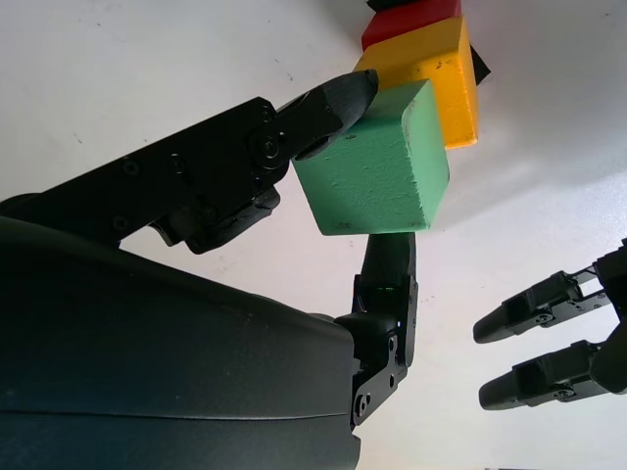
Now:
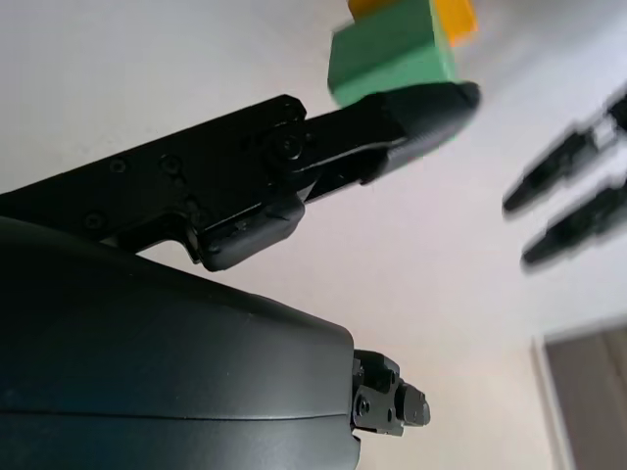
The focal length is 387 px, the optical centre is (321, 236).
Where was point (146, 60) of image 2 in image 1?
[161, 77]
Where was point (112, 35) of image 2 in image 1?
[135, 45]
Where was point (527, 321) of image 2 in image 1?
[479, 452]
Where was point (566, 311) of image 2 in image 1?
[522, 455]
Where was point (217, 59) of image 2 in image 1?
[229, 97]
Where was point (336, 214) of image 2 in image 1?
[308, 282]
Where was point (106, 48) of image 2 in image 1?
[126, 55]
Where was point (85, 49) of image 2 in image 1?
[107, 50]
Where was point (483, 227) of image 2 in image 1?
[453, 341]
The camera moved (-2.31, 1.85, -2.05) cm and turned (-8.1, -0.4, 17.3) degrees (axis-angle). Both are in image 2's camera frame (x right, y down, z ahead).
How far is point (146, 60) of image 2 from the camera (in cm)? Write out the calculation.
In image 1: (161, 77)
Lens distortion: small
Corrected for the turn = (161, 77) rotated by (8.1, 0.4, -17.3) degrees = (104, 70)
Parallax in x = 104 - 146 = -42 px
Pixels from centre = 104 - 321 = -217 px
Depth = (focal length * move right - pixels from centre * move ahead) / parallax = (387 * (-2.31) - (-217) * (-2.05)) / (-42) = (-893.97 - 444.85) / (-42) = -1338.82 / (-42) = 31.9 cm
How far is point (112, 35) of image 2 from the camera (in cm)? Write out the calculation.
In image 1: (135, 45)
Lens distortion: small
Corrected for the turn = (135, 45) rotated by (8.1, 0.4, -17.3) degrees = (65, 44)
Parallax in x = 65 - 112 = -47 px
Pixels from centre = 65 - 321 = -256 px
Depth = (focal length * move right - pixels from centre * move ahead) / parallax = (387 * (-2.31) - (-256) * (-2.05)) / (-47) = (-893.97 - 524.8) / (-47) = -1418.77 / (-47) = 30.2 cm
